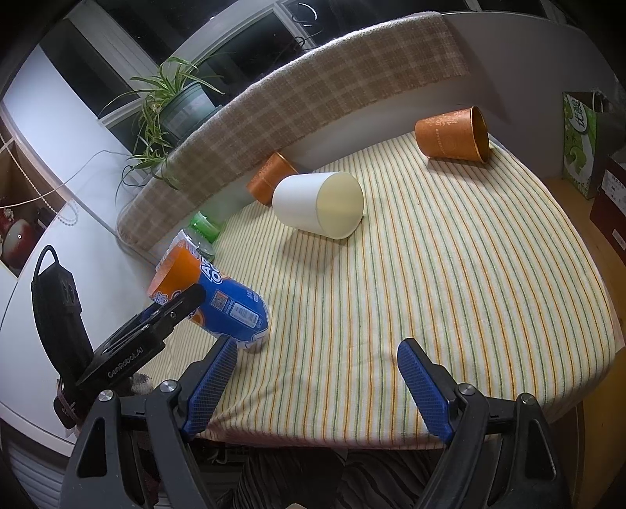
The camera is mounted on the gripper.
Q: The striped cloth located at (466, 259) to the white cup located at (322, 204), how far, in cm?
A: 14.5 centimetres
Q: will need to grip the white cup, how wide is it
In cm, please.
A: 6.5 centimetres
Q: Find the distance between the striped cloth located at (466, 259) and the camera. In cm, please.
A: 18.1 centimetres
